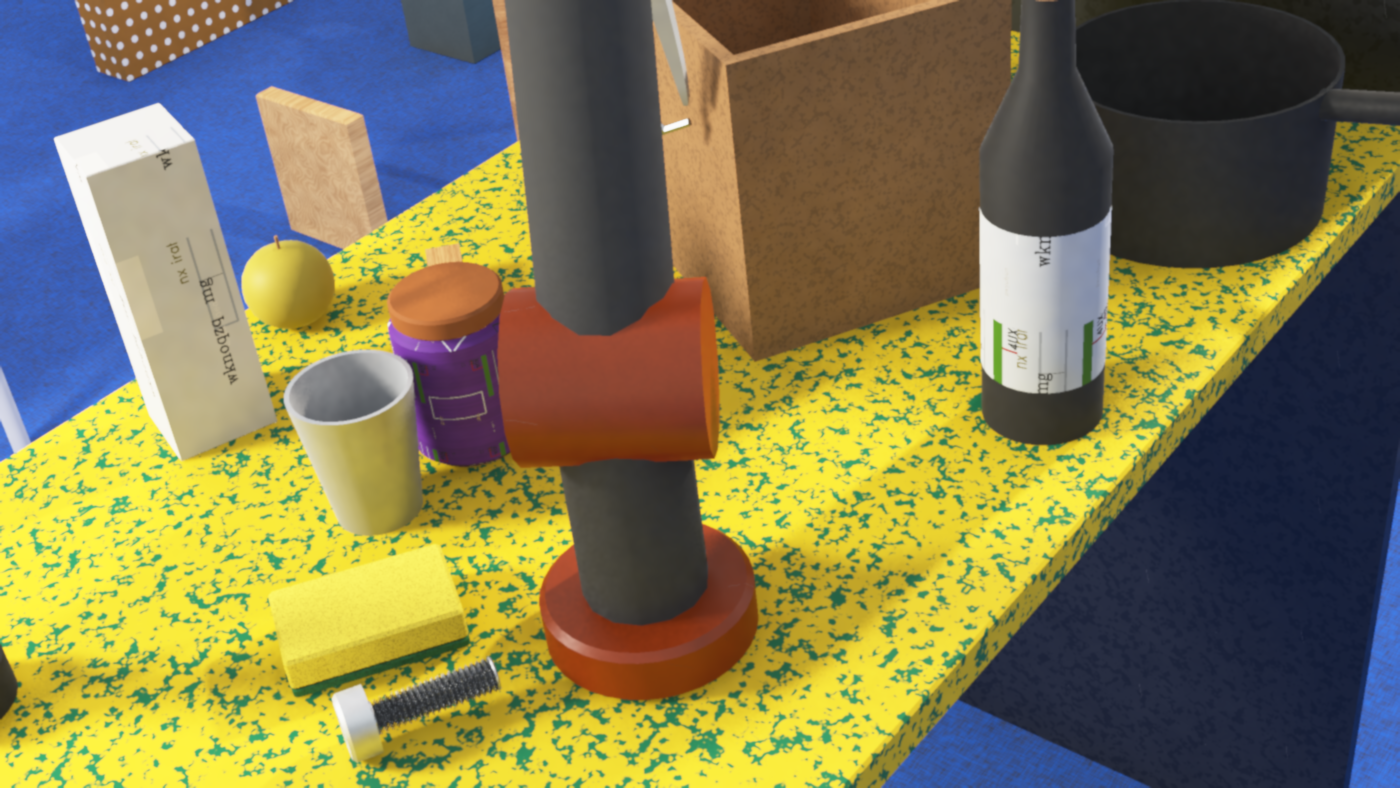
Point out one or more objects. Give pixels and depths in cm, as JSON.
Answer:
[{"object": "pot", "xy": [1217, 166], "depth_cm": 120.1}, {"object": "jar", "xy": [452, 359], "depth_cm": 109.2}]

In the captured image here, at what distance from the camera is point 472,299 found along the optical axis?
3.600 feet

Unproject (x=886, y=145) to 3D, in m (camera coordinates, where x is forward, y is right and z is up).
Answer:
(1.163, 0.122, 0.162)

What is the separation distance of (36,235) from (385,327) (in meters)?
2.29

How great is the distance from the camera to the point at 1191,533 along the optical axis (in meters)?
1.77

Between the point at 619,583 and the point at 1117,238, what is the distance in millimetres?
511

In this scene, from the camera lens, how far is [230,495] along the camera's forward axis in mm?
1148

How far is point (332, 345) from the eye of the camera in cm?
128.2

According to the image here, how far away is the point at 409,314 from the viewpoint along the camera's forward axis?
1.09m

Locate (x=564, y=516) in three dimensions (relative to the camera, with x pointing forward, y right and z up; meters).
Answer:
(1.097, -0.083, -0.075)

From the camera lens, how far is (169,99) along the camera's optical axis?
12.375 feet

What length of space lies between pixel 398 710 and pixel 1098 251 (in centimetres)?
47.4

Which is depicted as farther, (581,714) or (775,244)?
(775,244)

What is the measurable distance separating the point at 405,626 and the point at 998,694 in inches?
48.57

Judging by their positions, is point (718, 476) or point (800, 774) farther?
point (718, 476)

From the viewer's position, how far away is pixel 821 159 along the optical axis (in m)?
1.15

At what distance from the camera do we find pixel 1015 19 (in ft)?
5.20

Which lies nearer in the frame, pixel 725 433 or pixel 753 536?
pixel 753 536
